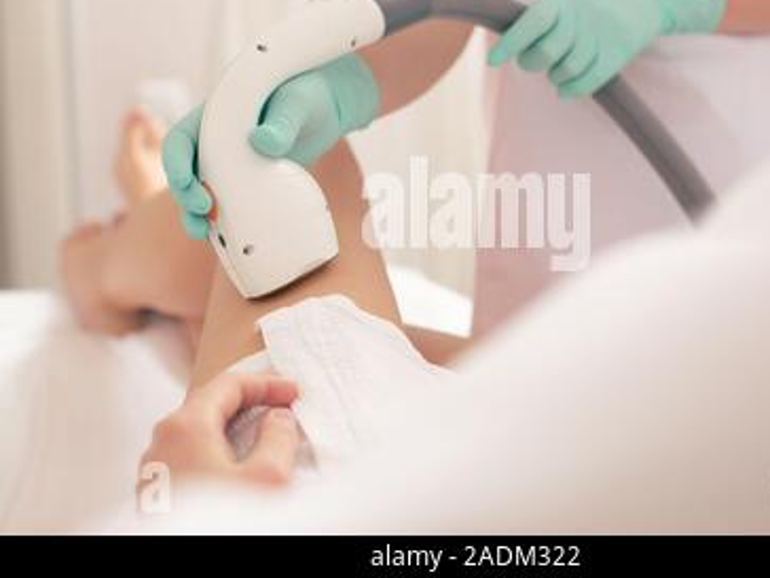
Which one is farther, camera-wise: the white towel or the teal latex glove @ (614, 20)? the teal latex glove
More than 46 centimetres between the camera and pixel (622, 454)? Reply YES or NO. YES
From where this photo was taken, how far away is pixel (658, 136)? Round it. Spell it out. one hundred thirty-nine centimetres
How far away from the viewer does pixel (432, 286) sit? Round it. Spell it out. one hundred thirty-six centimetres
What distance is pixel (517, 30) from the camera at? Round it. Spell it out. one hundred thirty-two centimetres
